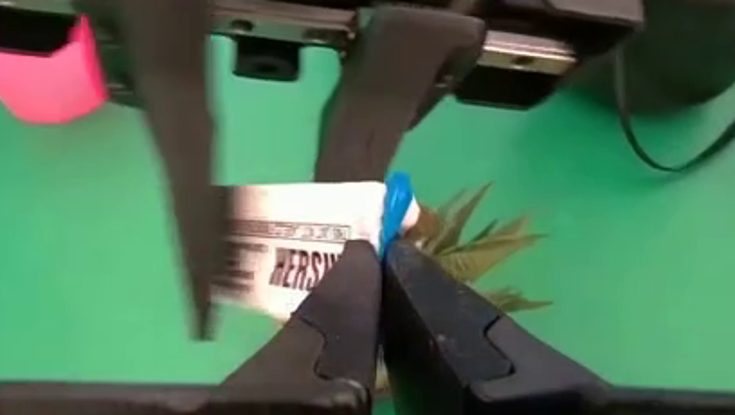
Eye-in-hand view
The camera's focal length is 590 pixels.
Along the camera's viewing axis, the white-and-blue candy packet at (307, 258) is 4.7 inches out.
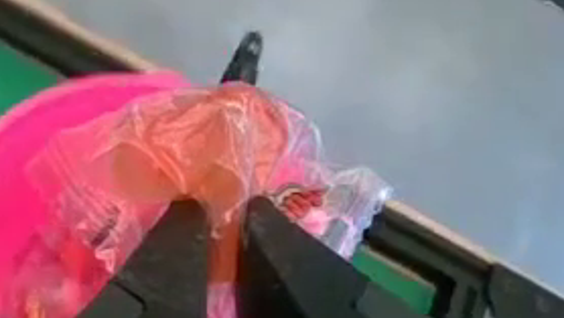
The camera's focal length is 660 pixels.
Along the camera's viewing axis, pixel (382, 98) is 59.1 inches out.
